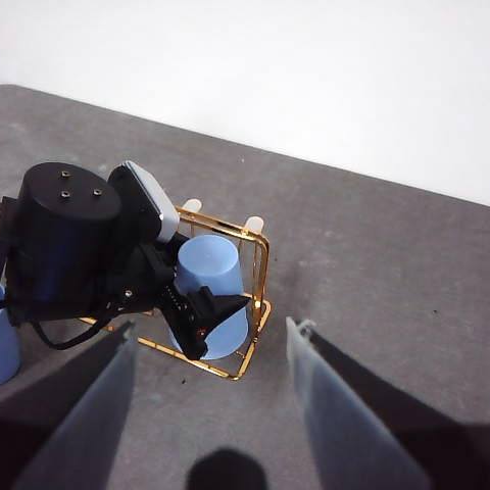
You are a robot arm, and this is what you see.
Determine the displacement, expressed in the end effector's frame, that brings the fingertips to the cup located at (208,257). 0.009m to the left, then 0.062m down, then 0.211m forward
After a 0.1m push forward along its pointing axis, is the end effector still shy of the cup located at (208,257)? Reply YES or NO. YES
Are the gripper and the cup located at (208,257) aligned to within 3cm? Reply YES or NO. NO
